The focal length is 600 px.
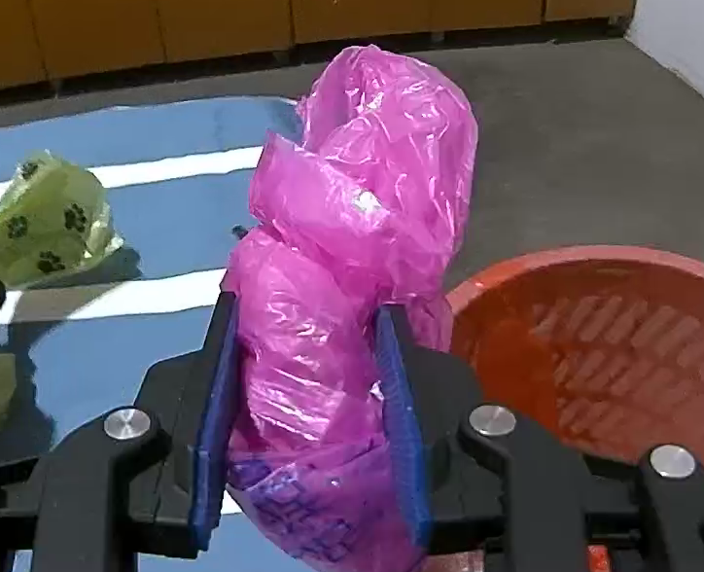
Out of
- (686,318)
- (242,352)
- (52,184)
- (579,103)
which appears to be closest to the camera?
(242,352)

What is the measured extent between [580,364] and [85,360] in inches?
12.53

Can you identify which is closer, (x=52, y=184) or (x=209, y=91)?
(x=52, y=184)

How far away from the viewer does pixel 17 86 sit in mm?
1599

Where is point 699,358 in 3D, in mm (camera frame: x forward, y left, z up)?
(353, -230, -59)

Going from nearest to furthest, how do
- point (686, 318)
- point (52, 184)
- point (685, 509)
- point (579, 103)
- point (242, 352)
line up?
point (685, 509), point (242, 352), point (52, 184), point (686, 318), point (579, 103)

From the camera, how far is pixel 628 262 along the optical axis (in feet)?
1.146

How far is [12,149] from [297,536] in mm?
484

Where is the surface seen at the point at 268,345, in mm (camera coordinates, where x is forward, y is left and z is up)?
(118, 16, -12)

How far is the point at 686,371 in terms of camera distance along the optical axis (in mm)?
363

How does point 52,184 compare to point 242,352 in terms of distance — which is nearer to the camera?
point 242,352

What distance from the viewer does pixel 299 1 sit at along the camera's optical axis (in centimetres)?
152.3

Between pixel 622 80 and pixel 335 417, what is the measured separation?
1.768 metres

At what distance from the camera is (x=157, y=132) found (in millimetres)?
472

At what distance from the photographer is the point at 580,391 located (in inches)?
16.36

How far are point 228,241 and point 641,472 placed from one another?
12.65 inches

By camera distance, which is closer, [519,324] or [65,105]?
[519,324]

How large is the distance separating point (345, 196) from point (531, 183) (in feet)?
3.908

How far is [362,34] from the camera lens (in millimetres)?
1629

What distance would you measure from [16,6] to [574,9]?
67.11 inches

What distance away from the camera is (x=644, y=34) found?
1683 mm

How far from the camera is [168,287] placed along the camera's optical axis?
0.343 m

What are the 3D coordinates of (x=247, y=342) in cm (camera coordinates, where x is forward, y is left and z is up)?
(12.0, 2.1, -1.2)
